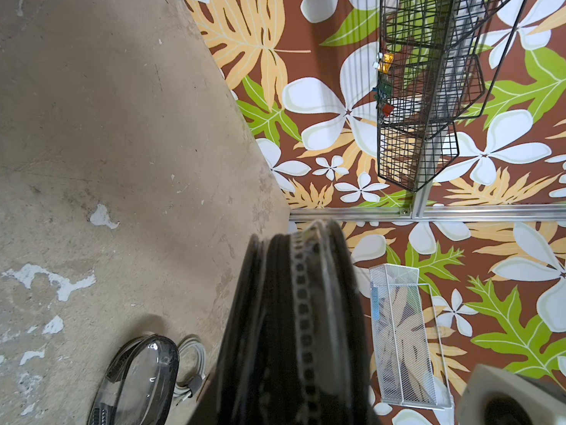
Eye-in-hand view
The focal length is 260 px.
Tell me how far into the scene the spot at column 237, row 141 sits, measured from the camera. (in inches) I'd say 21 in.
Pick the nearer of the spot at column 157, row 101 and the spot at column 561, row 373. The spot at column 157, row 101 sits closer.
When you look at this photo, can you tell me which of the two, the spot at column 415, row 240 or the spot at column 181, row 351, is positioned farther away from the camera that took it? That would be the spot at column 415, row 240.
From the camera, how far is the spot at column 99, row 111 (inches)? It's roughly 10 in from the lens.
